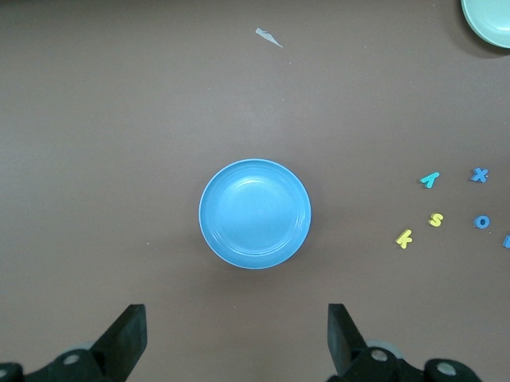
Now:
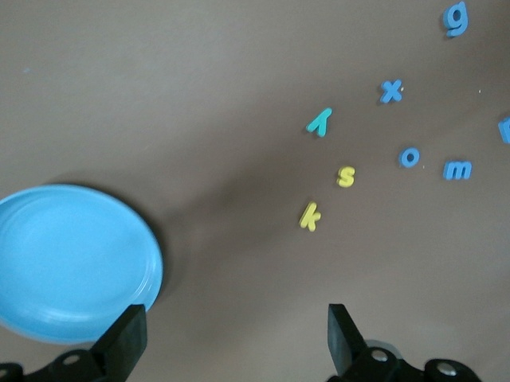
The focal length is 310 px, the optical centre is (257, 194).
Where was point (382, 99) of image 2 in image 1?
[472, 178]
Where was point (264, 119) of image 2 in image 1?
[396, 166]
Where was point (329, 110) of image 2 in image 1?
[437, 173]
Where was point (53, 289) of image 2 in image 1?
[233, 225]
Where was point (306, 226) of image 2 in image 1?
[400, 243]
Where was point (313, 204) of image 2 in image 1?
[409, 231]
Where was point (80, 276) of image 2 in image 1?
[252, 223]
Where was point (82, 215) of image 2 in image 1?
[272, 185]
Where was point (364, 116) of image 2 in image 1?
[458, 185]
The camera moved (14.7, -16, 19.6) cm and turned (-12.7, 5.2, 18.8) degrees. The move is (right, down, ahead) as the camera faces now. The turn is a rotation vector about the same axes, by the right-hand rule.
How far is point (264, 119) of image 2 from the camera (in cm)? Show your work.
In image 1: (396, 166)
Lens distortion: small
Without the rotation = (396, 166) rotated by (12.7, -5.2, -18.8) degrees = (343, 57)
Parallax in x = 343 - 264 = 79 px
Pixels from centre = 343 - 257 = 86 px
Depth = (focal length * move right - pixels from centre * move ahead) / parallax = (310 * 14.7 - 86 * 19.6) / 79 = (4557 - 1685.6) / 79 = 2871.4 / 79 = 36.3 cm
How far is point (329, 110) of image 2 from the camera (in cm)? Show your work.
In image 1: (437, 173)
Lens distortion: small
Without the rotation = (437, 173) rotated by (12.7, -5.2, -18.8) degrees = (383, 51)
Parallax in y = 51 - 110 = -59 px
Pixels from centre = 51 - 194 = -143 px
Depth = (focal length * move down - pixels from centre * move ahead) / parallax = (310 * (-16) - (-143) * 19.6) / (-59) = (-4960 - (-2802.8)) / (-59) = -2157.2 / (-59) = 36.6 cm
